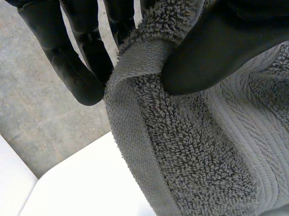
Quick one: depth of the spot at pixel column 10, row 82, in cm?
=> Approx. 54.8 centimetres
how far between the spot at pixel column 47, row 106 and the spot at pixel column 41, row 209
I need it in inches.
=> Approx. 11.1 inches
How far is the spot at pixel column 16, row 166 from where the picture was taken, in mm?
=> Approx. 538 millimetres
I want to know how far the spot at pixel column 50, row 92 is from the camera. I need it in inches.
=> Approx. 22.7 inches
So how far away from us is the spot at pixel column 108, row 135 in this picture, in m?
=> Approx. 0.611 metres
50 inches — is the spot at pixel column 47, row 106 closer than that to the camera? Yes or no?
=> Yes
